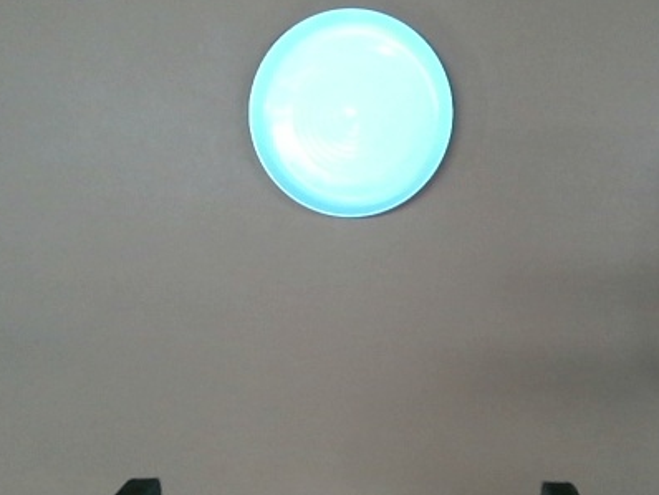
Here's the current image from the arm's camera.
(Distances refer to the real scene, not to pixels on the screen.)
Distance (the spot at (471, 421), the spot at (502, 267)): 15.5 cm.
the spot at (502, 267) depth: 59.7 cm.
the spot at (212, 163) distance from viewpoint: 62.8 cm.
